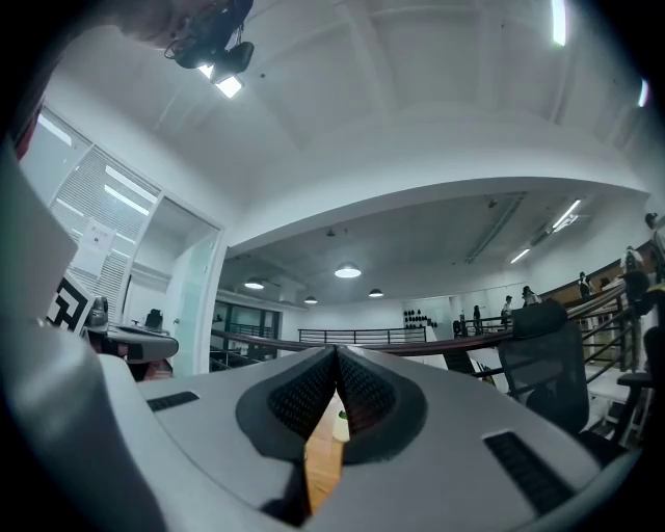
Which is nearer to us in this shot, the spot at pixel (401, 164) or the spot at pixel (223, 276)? Pretty sure it's the spot at pixel (401, 164).
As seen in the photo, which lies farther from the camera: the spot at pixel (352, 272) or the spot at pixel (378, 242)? Looks like the spot at pixel (378, 242).
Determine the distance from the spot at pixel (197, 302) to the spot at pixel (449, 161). Just about 3.43 m.
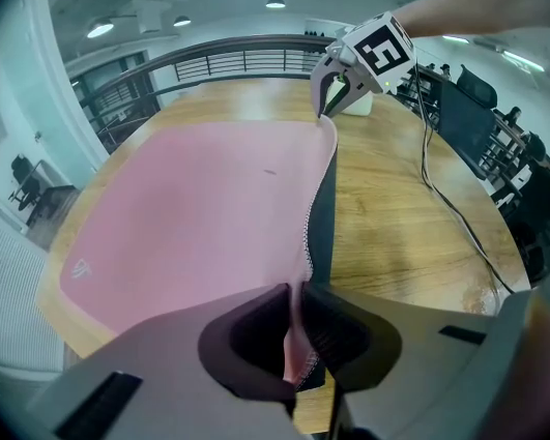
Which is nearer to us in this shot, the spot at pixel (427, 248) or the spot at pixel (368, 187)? Pretty sure it's the spot at pixel (427, 248).
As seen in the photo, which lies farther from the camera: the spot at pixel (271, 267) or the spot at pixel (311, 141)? Looks like the spot at pixel (311, 141).
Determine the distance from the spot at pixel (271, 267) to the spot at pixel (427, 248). Just about 0.21 m.
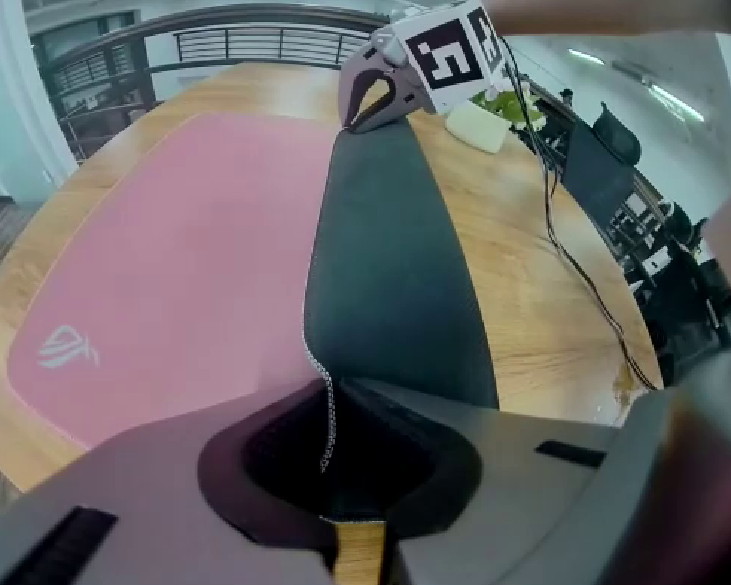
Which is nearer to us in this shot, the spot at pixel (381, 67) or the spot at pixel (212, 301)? Pretty sure it's the spot at pixel (212, 301).
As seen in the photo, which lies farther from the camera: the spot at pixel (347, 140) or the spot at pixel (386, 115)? Looks like the spot at pixel (386, 115).
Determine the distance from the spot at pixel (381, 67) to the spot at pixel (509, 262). Just about 0.26 m.
